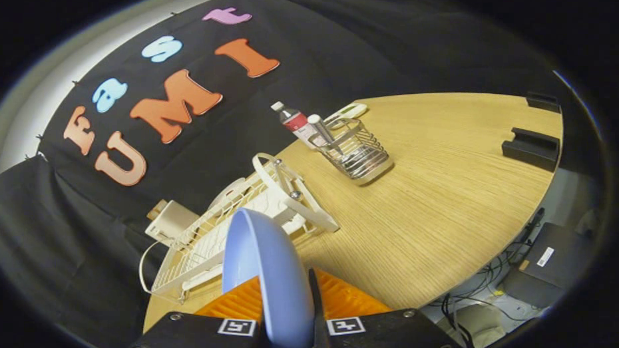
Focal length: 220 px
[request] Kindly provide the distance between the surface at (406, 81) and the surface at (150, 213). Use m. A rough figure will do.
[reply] Looks like 1.25 metres.
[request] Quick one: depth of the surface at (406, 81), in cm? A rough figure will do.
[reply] It's 90 centimetres away.
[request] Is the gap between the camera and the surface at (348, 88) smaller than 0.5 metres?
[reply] no
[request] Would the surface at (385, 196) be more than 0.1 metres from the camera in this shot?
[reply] yes
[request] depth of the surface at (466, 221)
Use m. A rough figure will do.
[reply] The depth is 0.16 metres.
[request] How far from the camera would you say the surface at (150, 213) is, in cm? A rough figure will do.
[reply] About 59 centimetres from the camera.
